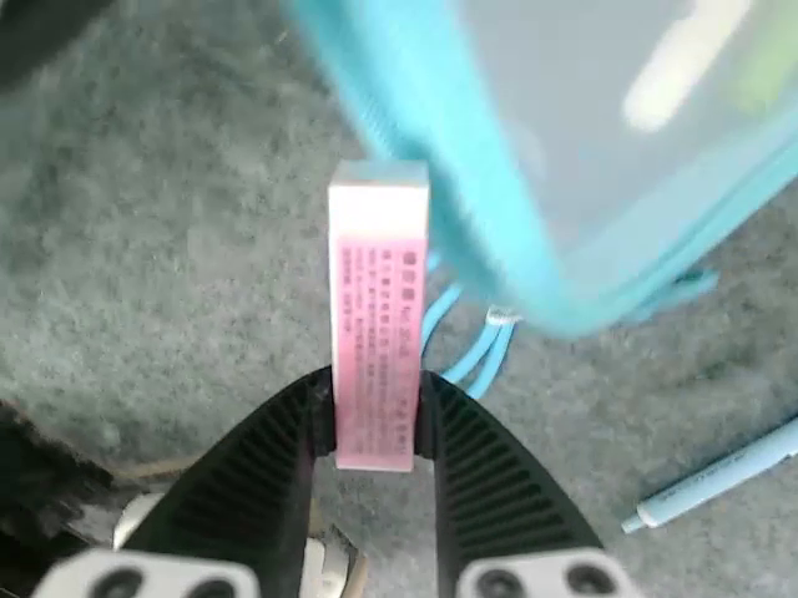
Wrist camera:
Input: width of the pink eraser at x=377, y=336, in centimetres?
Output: 1.8 cm
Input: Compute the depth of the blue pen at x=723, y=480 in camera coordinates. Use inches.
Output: 8.9 in
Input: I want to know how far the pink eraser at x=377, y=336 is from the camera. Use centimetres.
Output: 11.4 cm
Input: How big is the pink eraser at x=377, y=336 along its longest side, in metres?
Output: 0.068 m
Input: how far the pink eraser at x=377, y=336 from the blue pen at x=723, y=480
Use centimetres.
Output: 18.5 cm
